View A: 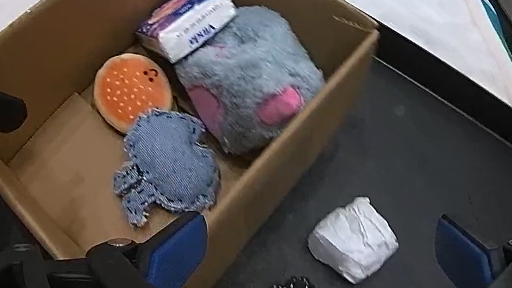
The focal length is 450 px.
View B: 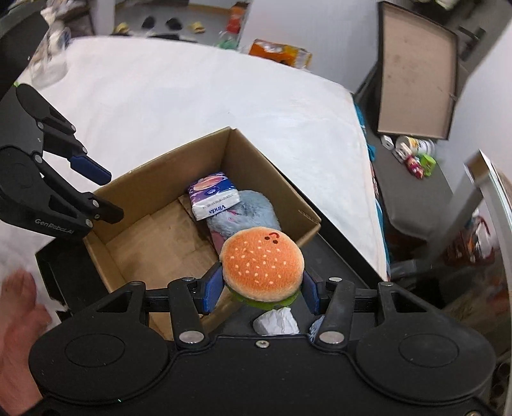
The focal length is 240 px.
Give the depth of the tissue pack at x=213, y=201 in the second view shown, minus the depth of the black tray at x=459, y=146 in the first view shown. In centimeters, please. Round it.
-9 centimeters

